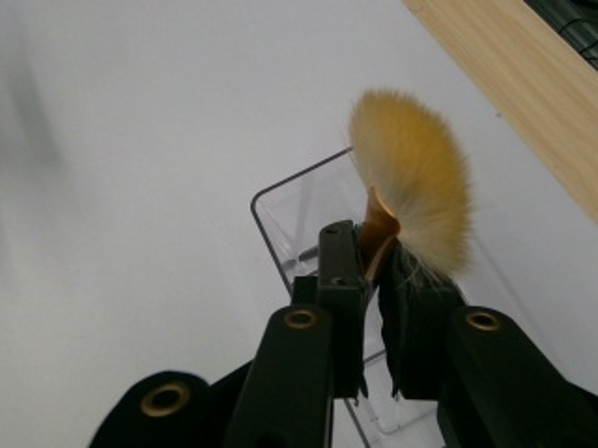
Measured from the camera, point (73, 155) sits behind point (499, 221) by 7.6 centimeters.
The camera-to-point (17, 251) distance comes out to 32.3 centimeters.
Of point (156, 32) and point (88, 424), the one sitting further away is point (156, 32).
